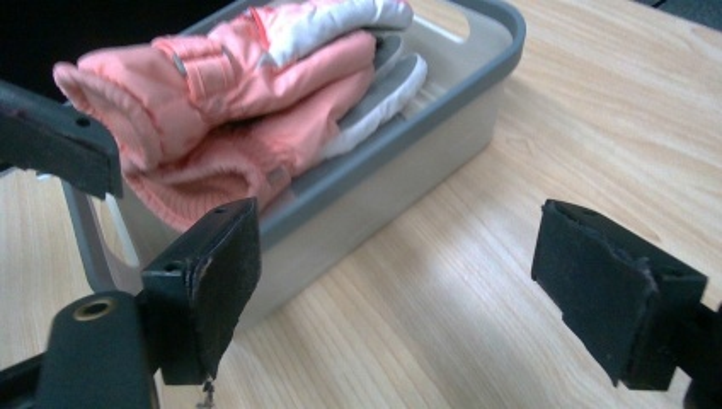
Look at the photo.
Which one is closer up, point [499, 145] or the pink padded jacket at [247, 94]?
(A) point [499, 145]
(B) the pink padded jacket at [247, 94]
(B) the pink padded jacket at [247, 94]
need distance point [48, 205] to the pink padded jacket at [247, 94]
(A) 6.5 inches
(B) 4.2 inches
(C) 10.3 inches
(C) 10.3 inches
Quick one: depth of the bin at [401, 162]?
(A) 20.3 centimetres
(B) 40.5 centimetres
(A) 20.3 centimetres
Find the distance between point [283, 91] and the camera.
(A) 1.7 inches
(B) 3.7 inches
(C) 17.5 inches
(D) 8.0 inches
(D) 8.0 inches
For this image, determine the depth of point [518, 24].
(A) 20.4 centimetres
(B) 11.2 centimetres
(A) 20.4 centimetres
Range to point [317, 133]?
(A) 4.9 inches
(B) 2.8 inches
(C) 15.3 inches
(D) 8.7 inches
(D) 8.7 inches
